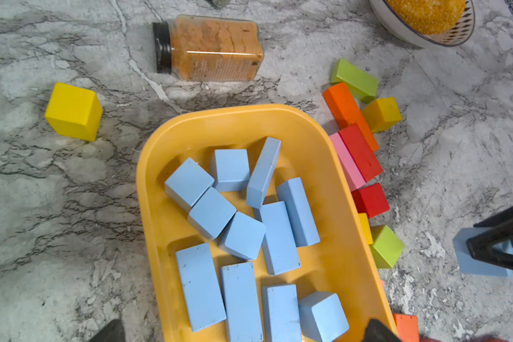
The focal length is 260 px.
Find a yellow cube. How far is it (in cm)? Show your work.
Location: (74, 112)
Edges: (68, 136), (80, 87)
Span in pixels = sqrt((80 - 68)**2 + (136 - 87)**2) = 50 px
Real span ~ 3.9 cm
Depth = focal length * real span / span in pixels = 260 * 3.9 / 50 = 20.3 cm
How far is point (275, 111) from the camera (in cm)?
21.8
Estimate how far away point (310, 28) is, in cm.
34.1
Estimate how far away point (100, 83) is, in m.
0.24
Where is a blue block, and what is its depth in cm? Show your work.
Location: (238, 274)
Edges: (225, 307), (259, 303)
Span in pixels = sqrt((259 - 225)**2 + (307 - 303)**2) = 34 px
Real span ~ 2.8 cm
Depth = focal length * real span / span in pixels = 260 * 2.8 / 34 = 21.4 cm
